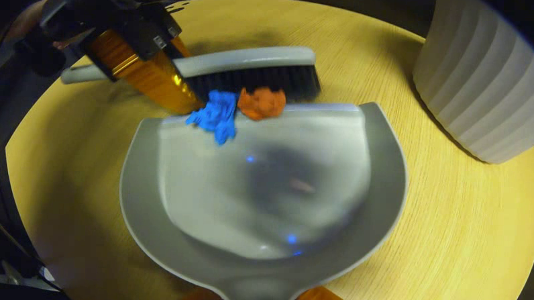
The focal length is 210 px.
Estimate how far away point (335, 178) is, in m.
0.153
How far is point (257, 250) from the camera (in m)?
0.146
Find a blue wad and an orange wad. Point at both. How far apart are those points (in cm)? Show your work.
Blue wad: pixel (215, 116), depth ≈ 16.8 cm
Orange wad: pixel (261, 102), depth ≈ 15.5 cm
Difference in the image plane ≈ 3.9 cm
Depth difference = 16.8 - 15.5 = 1.3 cm
Total distance = sqrt(difference in the image plane^2 + depth difference^2) = sqrt(3.9^2 + 1.3^2) = 4.1 cm
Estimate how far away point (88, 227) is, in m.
0.172
